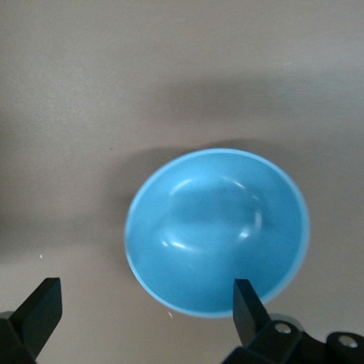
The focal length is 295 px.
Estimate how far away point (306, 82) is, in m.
0.23
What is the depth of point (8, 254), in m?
0.26
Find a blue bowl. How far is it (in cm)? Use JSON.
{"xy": [217, 227], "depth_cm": 25.0}
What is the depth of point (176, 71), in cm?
22.8
